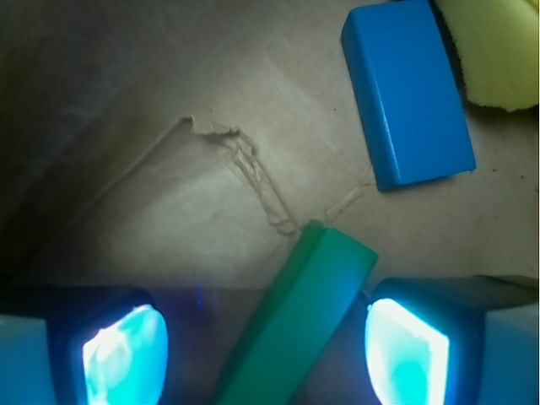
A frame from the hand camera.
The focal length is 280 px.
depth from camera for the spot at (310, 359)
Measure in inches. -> 2.5 in
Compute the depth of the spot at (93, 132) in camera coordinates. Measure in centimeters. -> 8.9 cm
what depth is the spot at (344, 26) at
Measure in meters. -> 0.093 m
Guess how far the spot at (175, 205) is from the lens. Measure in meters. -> 0.095 m
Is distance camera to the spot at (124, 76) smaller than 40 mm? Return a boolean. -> false
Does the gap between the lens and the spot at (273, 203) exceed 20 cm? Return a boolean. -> false
